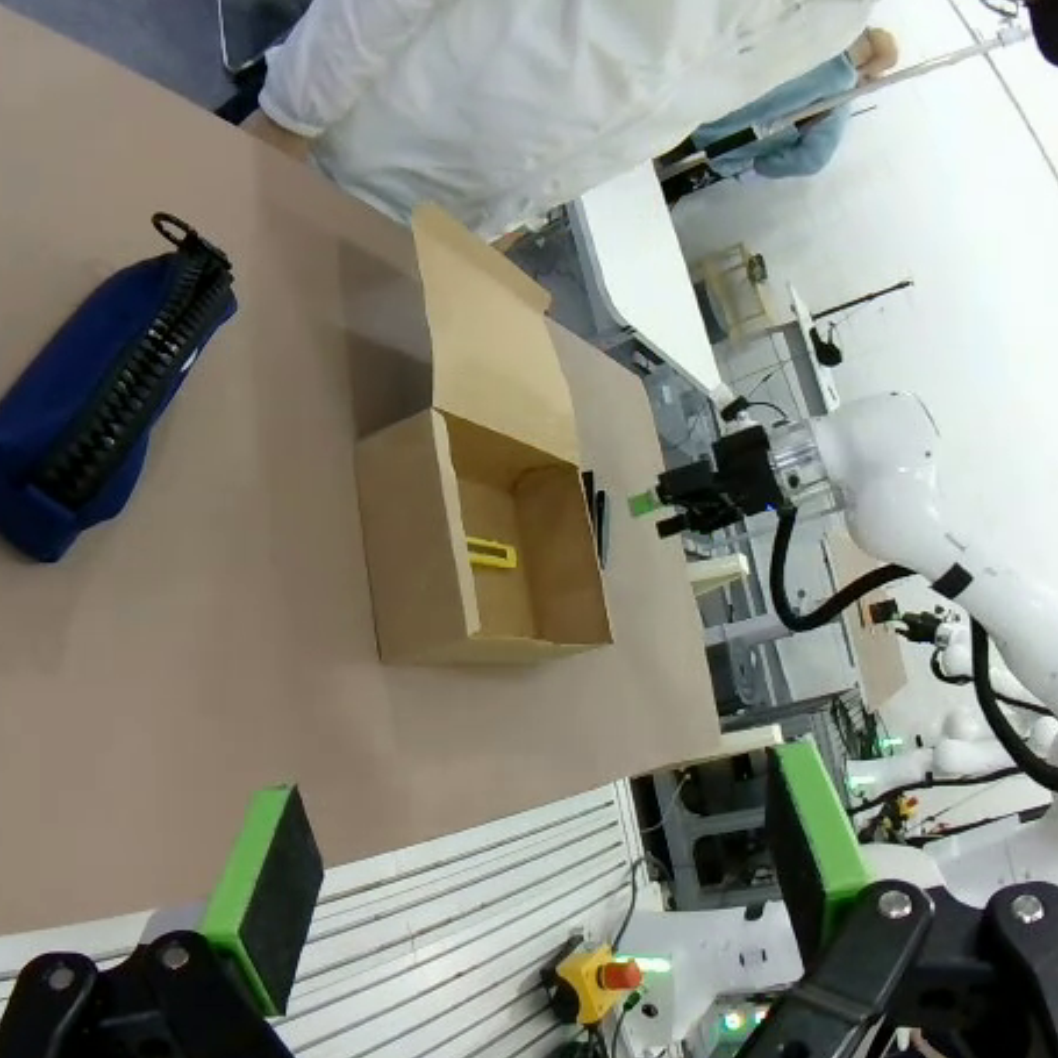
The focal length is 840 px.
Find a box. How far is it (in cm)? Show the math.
Pixel: (484, 466)
Edge pixels: (428, 207), (498, 662)
Size in pixels = sqrt((498 - 428)**2 + (662 - 207)**2) = 460 px
Physical size ~ 39.7 cm
Distance = focal length * physical size / size in pixels = 840 * 39.7 / 460 = 72.5 cm
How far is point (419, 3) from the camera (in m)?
0.63
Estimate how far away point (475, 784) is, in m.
0.69
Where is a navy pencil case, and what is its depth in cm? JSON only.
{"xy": [49, 466], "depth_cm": 35.0}
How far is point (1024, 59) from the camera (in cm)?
375.8
